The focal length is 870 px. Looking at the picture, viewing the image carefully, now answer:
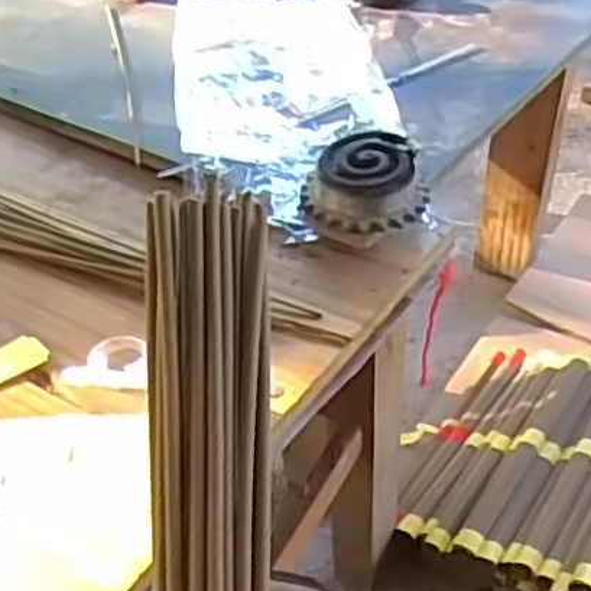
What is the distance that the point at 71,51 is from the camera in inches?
32.96

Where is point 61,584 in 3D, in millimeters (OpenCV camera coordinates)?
(-114, 142, 420)

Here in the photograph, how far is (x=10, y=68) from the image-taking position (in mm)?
816

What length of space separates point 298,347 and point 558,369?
541 mm

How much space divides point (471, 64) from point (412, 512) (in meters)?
0.436

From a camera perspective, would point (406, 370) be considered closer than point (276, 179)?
No

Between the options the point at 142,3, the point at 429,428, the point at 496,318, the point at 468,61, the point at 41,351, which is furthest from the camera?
the point at 496,318

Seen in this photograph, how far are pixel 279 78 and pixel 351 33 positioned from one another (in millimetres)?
108

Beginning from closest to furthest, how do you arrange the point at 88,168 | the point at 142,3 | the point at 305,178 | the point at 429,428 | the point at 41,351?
the point at 41,351, the point at 305,178, the point at 88,168, the point at 142,3, the point at 429,428

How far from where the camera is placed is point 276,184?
632mm

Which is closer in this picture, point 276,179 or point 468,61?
point 276,179

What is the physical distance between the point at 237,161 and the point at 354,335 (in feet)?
0.551

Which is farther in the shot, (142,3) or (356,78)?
(142,3)

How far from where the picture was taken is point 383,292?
586mm

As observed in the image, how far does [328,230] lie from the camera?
0.603 metres

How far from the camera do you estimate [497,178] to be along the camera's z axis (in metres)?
1.163

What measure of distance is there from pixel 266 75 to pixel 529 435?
1.461ft

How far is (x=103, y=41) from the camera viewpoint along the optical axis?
2.795ft

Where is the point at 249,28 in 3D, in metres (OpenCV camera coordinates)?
(-0.041, -0.241, 0.814)

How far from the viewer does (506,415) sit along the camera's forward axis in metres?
0.965

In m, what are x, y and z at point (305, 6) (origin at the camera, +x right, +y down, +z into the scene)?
(0.010, -0.268, 0.838)

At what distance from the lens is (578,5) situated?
89.5cm

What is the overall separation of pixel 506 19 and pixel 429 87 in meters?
0.157
